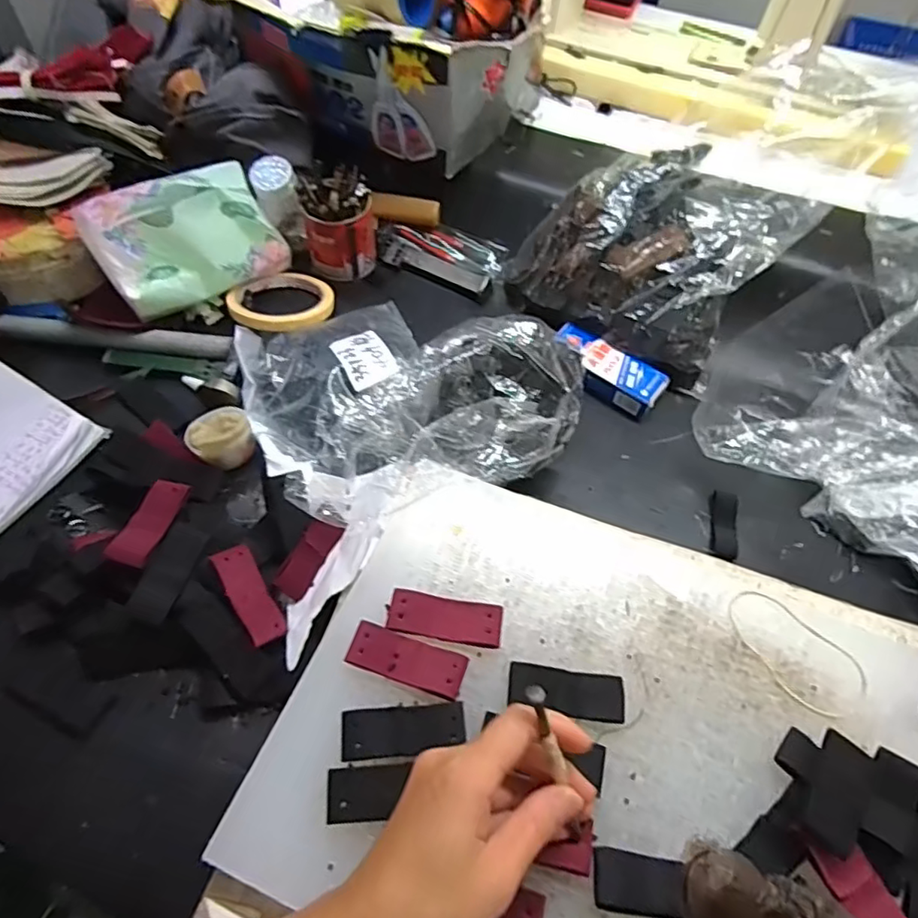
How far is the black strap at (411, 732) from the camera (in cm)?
32.2
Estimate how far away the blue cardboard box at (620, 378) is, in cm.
52.1
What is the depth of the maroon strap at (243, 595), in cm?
38.2
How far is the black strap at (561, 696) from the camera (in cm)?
33.7
